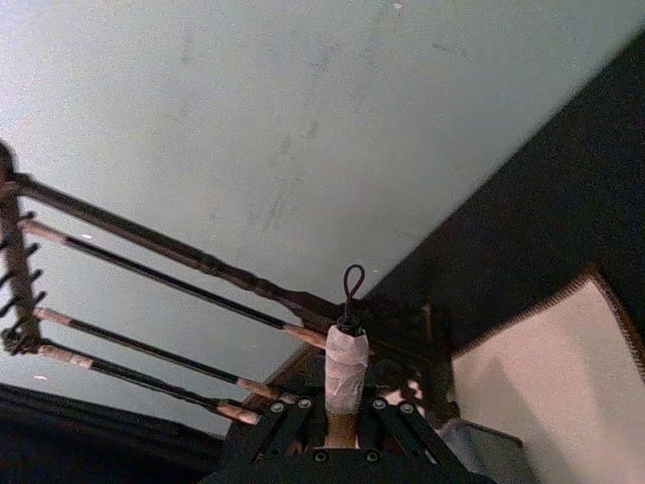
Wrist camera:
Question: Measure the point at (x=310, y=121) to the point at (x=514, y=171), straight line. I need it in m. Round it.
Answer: ~0.18m.

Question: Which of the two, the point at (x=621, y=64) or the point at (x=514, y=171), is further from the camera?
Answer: The point at (x=514, y=171).

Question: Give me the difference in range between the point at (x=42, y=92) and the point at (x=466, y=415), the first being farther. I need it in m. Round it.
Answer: ~0.09m.

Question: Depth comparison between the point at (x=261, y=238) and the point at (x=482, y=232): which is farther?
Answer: The point at (x=261, y=238).

